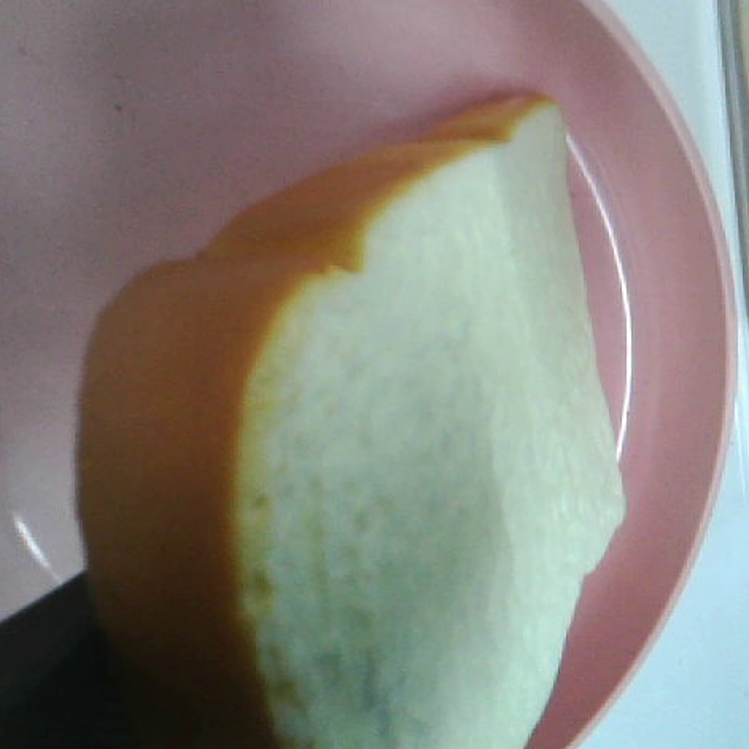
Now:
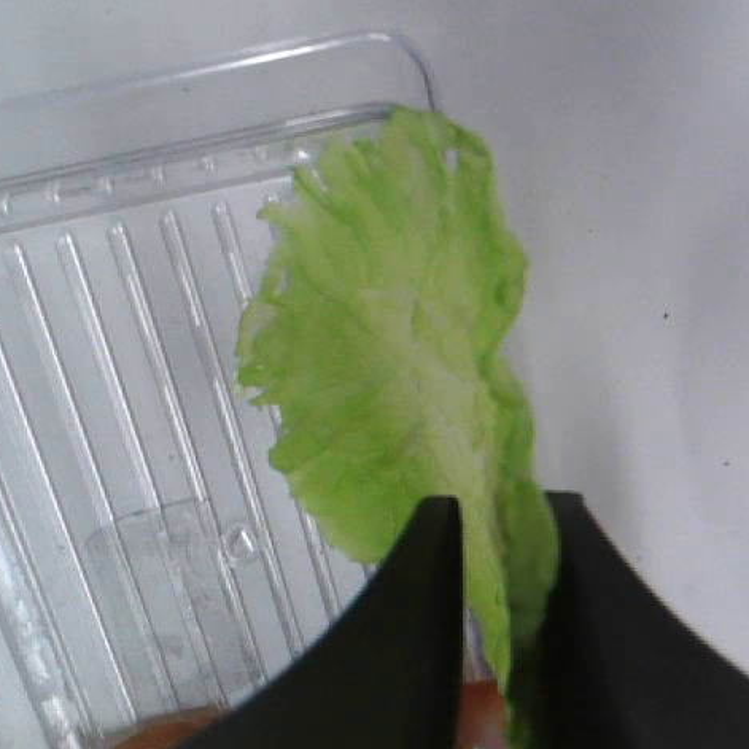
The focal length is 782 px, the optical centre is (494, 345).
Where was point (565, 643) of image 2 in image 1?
on the gripper
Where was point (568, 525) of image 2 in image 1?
on the gripper
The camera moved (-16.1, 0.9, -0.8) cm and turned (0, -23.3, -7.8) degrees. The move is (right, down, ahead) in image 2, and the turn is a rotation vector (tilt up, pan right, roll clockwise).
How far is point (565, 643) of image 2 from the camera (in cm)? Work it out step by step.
In image 1: it moves with the camera, so can't triangulate
Depth ~ 9.0 cm
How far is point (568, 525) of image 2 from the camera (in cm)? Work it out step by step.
In image 1: it moves with the camera, so can't triangulate
Depth ~ 10.4 cm
